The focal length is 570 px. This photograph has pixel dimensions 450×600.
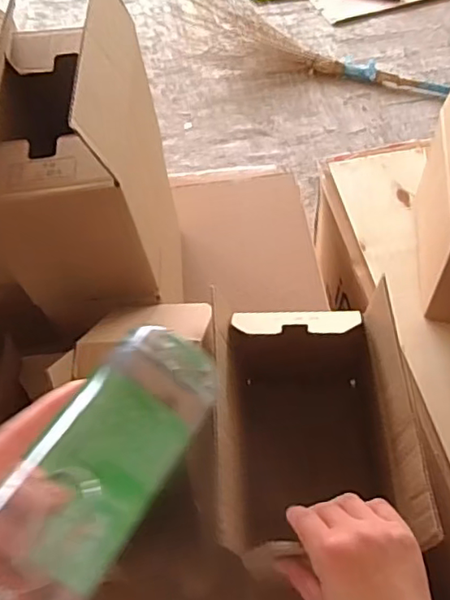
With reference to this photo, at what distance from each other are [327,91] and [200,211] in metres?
1.787

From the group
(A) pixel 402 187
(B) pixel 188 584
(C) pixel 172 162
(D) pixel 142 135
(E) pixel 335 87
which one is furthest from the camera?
(E) pixel 335 87

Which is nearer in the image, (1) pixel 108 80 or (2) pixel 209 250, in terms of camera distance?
(1) pixel 108 80

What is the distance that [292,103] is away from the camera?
2.389m

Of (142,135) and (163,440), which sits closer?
(163,440)

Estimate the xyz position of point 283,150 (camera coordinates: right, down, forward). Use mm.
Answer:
(229, -585, 2215)

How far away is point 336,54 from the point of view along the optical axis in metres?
2.543

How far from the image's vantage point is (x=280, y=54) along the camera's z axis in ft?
8.219

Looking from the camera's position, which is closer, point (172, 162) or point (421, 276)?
point (421, 276)

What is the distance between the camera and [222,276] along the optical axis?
0.821 m

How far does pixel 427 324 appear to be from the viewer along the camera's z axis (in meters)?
0.744

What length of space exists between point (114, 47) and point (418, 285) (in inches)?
19.36

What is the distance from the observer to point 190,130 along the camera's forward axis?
2326mm

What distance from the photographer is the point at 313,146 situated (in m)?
2.211

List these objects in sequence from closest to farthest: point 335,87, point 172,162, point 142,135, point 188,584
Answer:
point 188,584
point 142,135
point 172,162
point 335,87

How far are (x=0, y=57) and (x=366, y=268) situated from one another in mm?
522

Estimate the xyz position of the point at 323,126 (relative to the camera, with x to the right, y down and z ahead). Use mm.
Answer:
(403, -706, 2299)

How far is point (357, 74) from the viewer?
7.996 feet

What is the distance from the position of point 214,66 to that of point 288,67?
0.325 metres

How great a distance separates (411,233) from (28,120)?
0.534 metres

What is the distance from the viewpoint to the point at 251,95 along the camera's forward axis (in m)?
2.425

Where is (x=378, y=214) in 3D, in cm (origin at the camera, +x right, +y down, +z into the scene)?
(23.5, -13.2, 86.1)

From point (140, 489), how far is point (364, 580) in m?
0.154
